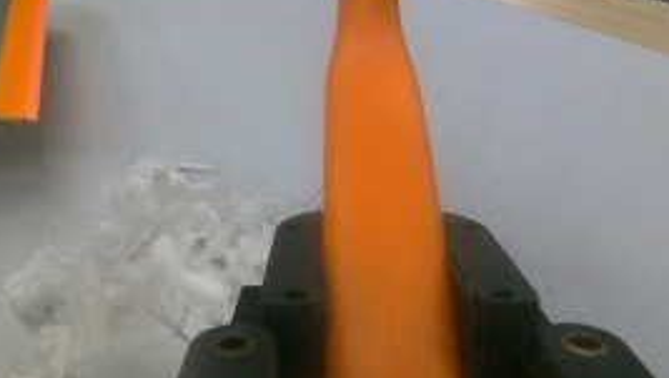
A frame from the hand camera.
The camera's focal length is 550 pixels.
### Quick one: the spot at (x=524, y=168) or the spot at (x=419, y=286), which is farther out from the camera?
the spot at (x=524, y=168)

### Check the photo: how much farther is the spot at (x=239, y=53) than the spot at (x=271, y=131), in cm?
5.3 centimeters

### Work out how far the spot at (x=28, y=53) is from the camera's viewpoint. Give it in cm.
27.1 centimeters

### How far is the spot at (x=311, y=301) from me, looking through this camera, in cm?
7.8 centimeters

### depth from camera for the spot at (x=231, y=153)
Give it in cm.
26.1 centimeters

### Roughly how far is the spot at (x=231, y=153) from the spot at (x=419, y=286) in the actual scene, in cm?
18.4 centimeters

### In the actual world, the spot at (x=271, y=131) is how far from the spot at (x=524, y=168), in cm?
12.1 centimeters

